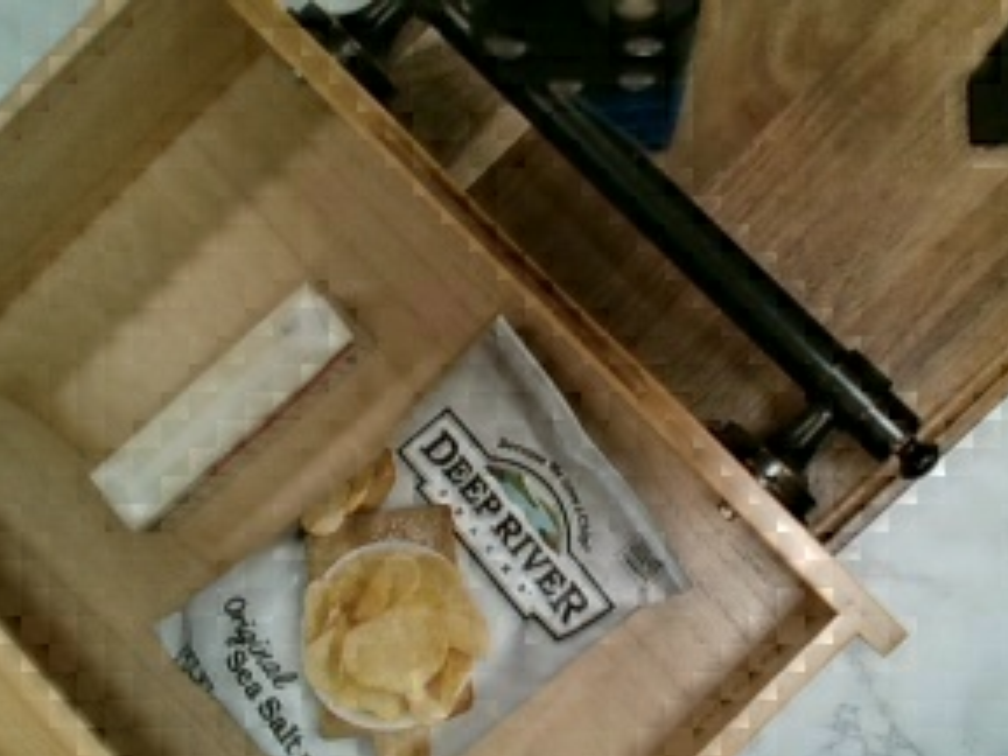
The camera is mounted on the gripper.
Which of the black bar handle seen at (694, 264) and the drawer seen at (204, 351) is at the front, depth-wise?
Looks like the black bar handle.
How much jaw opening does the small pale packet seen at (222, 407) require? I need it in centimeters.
About 3.0 cm across.
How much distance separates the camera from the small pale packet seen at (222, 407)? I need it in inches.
Somewhere near 16.9 in.
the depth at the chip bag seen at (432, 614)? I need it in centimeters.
Somewhere near 40.8 cm.
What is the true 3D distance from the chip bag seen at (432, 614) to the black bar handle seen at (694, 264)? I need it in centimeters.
Roughly 16.4 cm in a straight line.
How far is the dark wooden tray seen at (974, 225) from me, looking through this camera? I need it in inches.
It's roughly 17.8 in from the lens.
